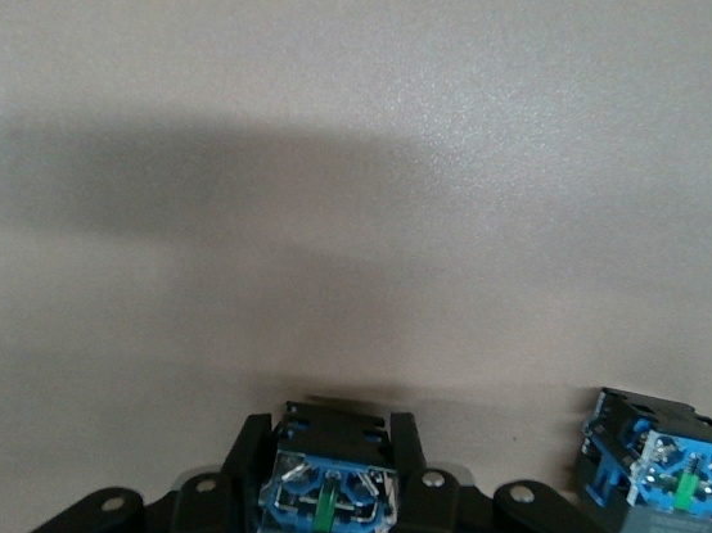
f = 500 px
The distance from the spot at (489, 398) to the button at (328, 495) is 5.9 cm.
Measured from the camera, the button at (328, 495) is 13.2 cm away.
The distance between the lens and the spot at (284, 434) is 14.1 cm.
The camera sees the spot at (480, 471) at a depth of 16.5 cm.
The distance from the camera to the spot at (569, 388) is 15.8 cm.
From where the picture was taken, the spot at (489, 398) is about 15.9 cm away.
